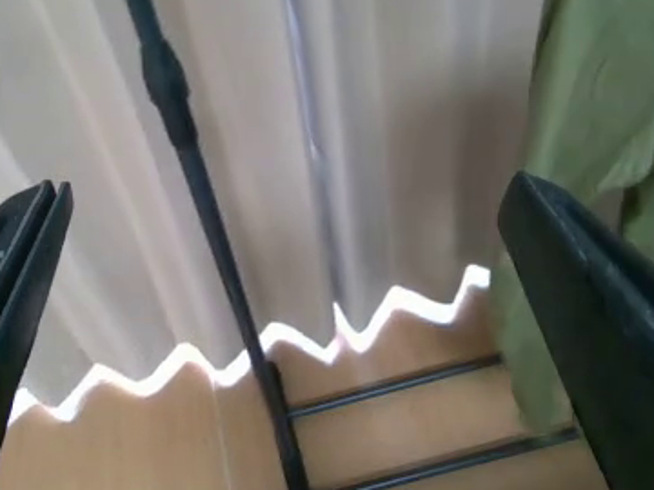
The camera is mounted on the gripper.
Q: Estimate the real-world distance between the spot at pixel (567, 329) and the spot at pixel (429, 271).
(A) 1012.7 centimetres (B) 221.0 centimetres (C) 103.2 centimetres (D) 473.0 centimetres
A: (C)
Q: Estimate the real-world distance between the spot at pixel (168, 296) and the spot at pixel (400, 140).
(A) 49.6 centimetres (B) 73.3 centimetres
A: (A)
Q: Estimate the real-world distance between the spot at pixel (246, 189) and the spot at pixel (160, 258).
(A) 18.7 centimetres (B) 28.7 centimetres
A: (A)
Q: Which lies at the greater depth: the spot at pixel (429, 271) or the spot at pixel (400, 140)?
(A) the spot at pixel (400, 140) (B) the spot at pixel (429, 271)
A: (B)
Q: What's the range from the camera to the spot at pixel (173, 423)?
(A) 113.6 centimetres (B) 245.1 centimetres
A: (A)
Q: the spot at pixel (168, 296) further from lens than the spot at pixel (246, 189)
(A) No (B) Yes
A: (B)
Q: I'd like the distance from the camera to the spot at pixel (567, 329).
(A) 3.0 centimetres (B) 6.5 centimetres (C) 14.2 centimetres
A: (C)
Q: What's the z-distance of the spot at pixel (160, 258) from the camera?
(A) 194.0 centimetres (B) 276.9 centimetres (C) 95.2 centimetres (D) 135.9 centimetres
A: (C)
